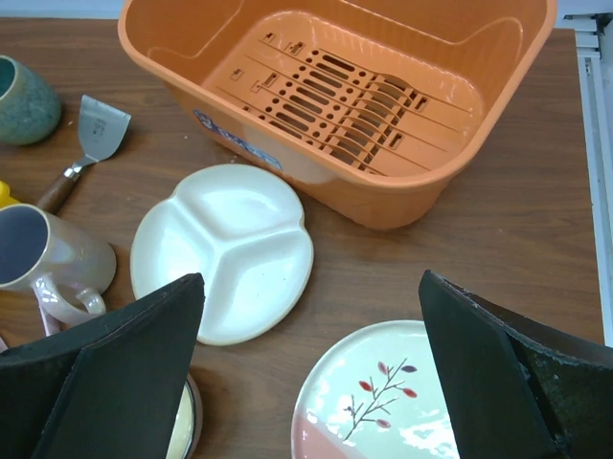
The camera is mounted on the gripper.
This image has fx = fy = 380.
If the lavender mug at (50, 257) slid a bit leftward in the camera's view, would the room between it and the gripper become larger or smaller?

Larger.

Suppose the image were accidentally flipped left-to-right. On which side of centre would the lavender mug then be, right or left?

Right.

